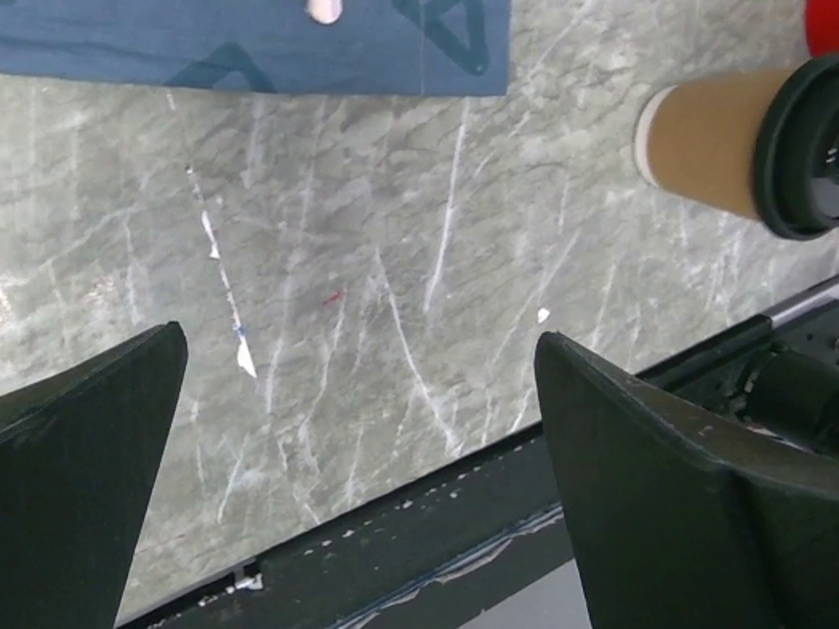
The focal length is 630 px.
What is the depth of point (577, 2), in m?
0.328
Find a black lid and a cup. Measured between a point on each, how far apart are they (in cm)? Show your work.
Black lid: pixel (823, 167), depth ≈ 28.2 cm
Cup: pixel (788, 148), depth ≈ 27.9 cm
Difference in the image plane ≈ 2.0 cm
Depth difference = 28.2 - 27.9 = 0.3 cm
Straight-line distance = √(difference in the image plane² + depth difference²) = √(2.0² + 0.3²) = 2.0 cm
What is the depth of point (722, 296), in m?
0.444
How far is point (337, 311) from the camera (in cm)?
32.0
